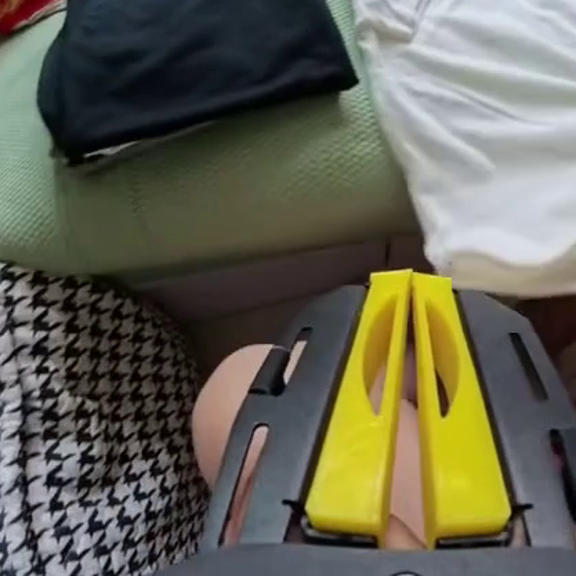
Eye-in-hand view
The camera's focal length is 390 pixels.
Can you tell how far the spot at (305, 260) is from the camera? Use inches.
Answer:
19.3
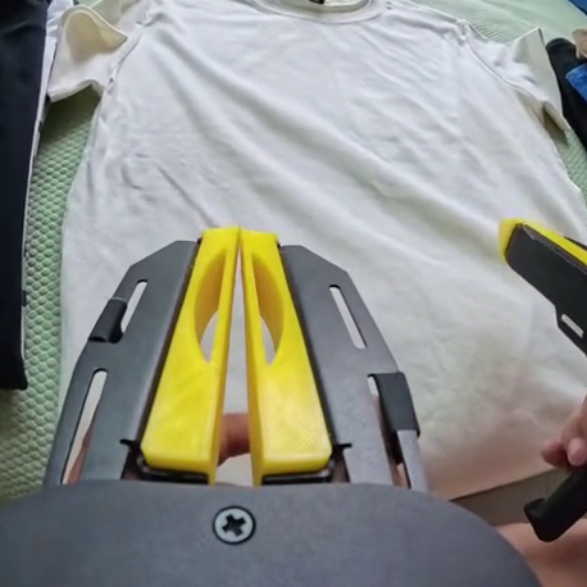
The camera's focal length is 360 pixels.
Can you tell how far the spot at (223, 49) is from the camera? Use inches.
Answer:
12.5
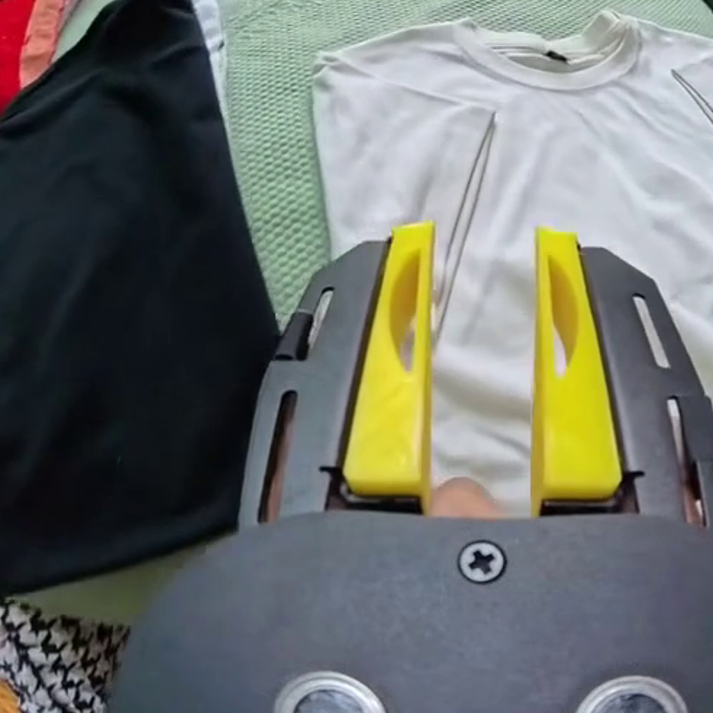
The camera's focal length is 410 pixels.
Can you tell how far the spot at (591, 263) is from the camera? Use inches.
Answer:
3.5
